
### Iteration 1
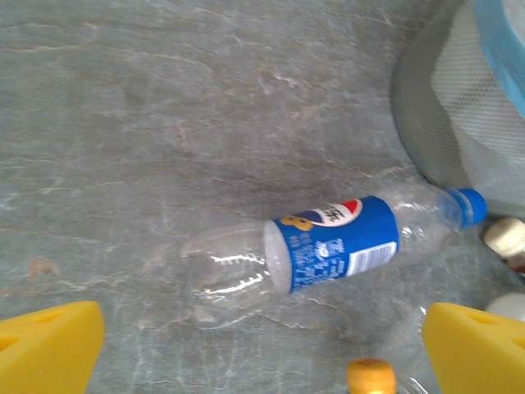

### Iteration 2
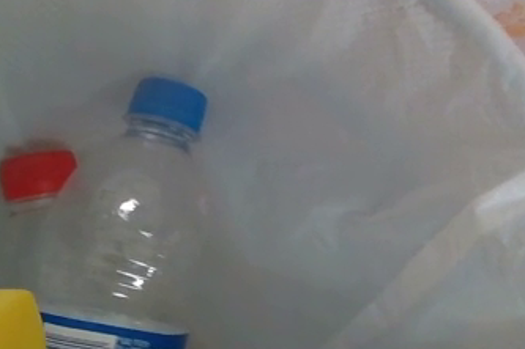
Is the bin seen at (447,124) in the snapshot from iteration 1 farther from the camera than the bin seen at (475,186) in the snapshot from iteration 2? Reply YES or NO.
YES
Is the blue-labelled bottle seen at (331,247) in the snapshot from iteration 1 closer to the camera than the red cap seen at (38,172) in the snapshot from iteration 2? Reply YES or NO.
YES
